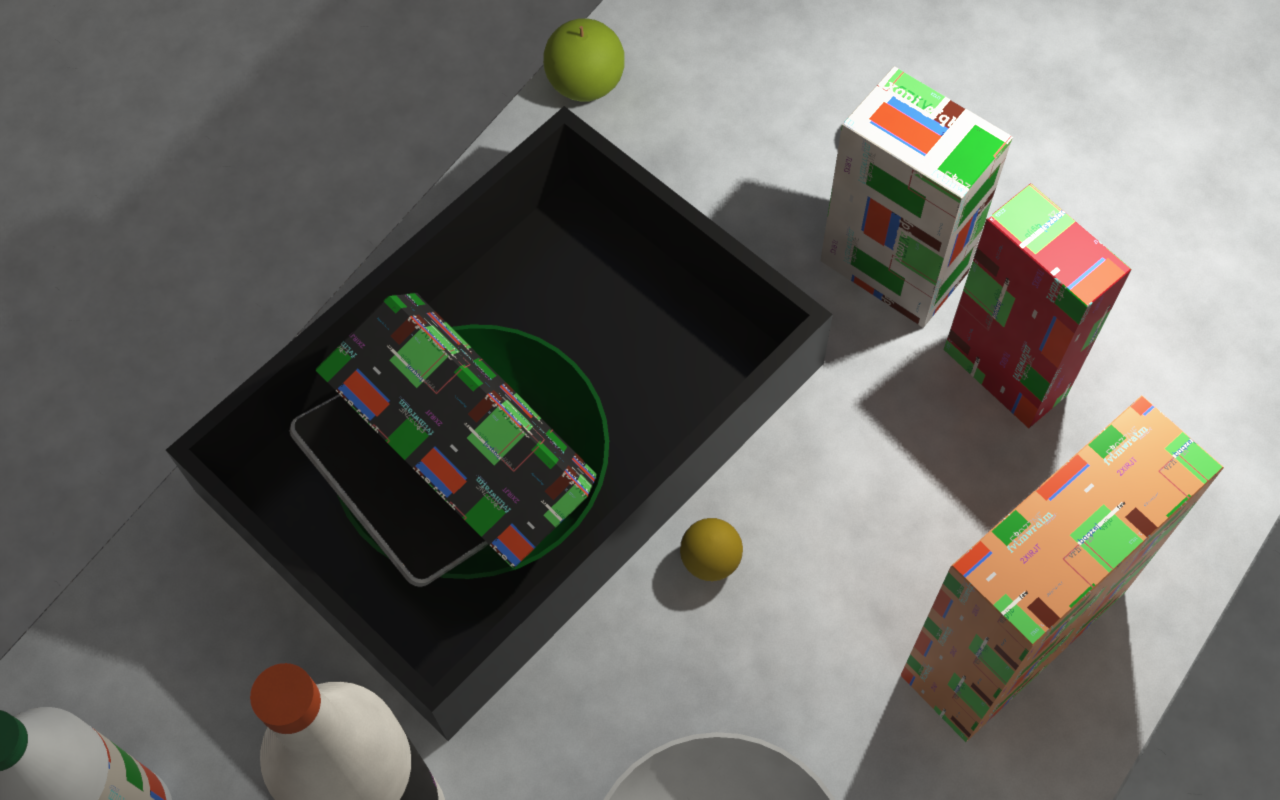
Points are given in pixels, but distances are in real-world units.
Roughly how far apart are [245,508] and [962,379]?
0.513 m

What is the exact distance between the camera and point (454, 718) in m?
1.010

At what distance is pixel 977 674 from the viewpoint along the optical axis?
0.925 m

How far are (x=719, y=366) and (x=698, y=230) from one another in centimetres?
10.2

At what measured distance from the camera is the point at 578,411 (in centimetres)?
109.7

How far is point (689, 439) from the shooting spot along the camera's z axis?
104.1 cm

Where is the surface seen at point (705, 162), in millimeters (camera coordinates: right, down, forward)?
(51, -186, 1226)

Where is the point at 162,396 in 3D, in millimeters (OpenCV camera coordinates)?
(-657, -5, 2157)

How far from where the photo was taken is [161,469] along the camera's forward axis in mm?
2110

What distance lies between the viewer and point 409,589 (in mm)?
1076

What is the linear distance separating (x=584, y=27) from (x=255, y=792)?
0.613m

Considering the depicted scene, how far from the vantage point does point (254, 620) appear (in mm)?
1071

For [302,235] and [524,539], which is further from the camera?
[302,235]

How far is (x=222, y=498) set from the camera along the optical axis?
3.379 ft

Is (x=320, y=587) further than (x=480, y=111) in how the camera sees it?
No

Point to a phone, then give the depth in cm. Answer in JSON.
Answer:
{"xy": [385, 493], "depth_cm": 103.5}

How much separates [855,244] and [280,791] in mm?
561

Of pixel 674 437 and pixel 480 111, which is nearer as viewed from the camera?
pixel 674 437
